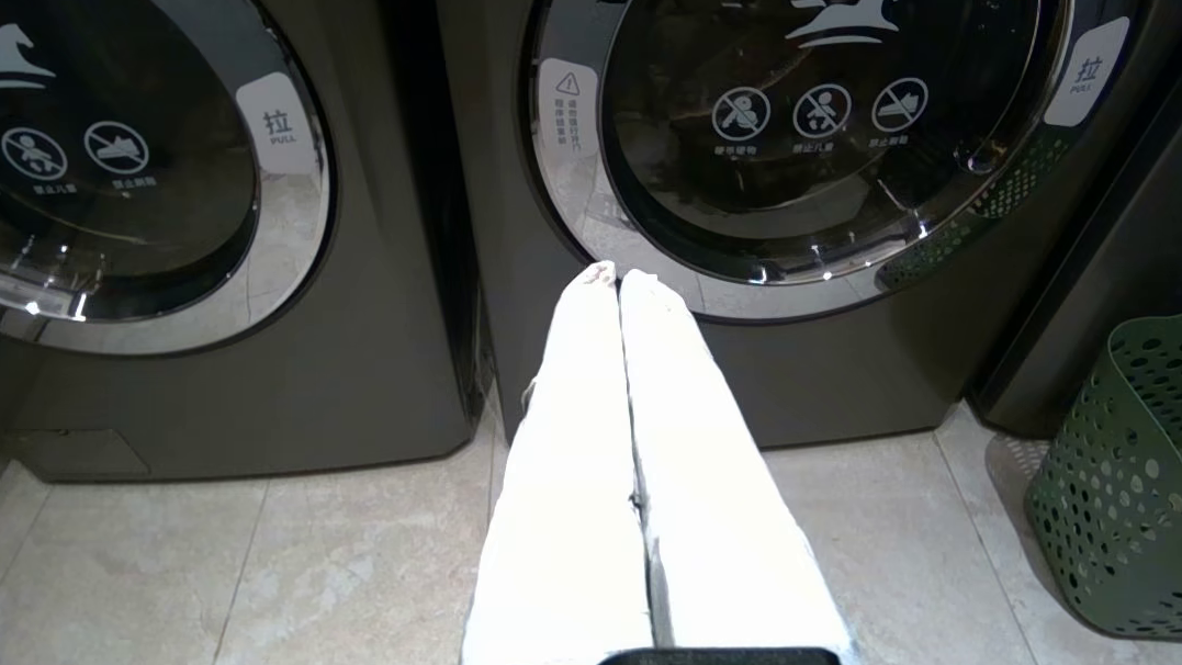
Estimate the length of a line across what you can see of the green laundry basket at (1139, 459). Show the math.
Actual span ≈ 37.2 cm
Edge pixels: (1139, 318), (1139, 638)
Apparent span = 638 − 318 = 320 px
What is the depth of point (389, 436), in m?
1.019
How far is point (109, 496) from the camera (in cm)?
106.3
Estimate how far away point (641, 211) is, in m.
0.740
